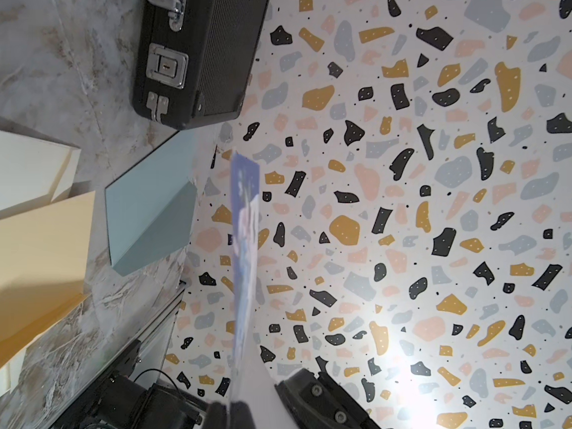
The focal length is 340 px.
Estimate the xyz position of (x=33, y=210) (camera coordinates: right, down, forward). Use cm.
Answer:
(-18.7, -0.3, 22.3)

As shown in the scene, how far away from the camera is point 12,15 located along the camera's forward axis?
0.18 meters

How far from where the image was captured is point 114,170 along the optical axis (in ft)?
1.08

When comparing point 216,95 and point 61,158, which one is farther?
point 216,95

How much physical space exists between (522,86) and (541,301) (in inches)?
14.85

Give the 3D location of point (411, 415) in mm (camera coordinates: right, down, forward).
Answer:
(272, 421, 801)

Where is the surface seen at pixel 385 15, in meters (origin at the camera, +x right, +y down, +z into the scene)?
(0.163, -0.320, 0.633)

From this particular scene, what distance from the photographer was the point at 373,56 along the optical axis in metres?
0.65

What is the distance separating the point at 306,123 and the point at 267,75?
0.11 metres

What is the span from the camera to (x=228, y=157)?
2.293 feet

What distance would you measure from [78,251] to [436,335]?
0.72 metres

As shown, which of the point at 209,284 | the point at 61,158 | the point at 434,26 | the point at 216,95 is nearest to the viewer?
the point at 61,158

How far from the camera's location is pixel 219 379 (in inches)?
31.99

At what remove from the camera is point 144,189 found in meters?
0.41

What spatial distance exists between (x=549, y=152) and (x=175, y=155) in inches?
25.08

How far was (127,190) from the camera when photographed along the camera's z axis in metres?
0.37

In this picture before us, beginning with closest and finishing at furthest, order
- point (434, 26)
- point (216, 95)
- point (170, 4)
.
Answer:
1. point (170, 4)
2. point (216, 95)
3. point (434, 26)

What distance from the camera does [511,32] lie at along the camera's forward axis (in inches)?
24.88

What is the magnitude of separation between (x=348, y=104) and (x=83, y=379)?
61.0 cm

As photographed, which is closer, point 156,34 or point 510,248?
point 156,34

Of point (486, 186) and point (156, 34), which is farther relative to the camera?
point (486, 186)

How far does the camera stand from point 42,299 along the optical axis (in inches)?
10.07

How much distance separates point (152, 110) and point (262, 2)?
0.684ft
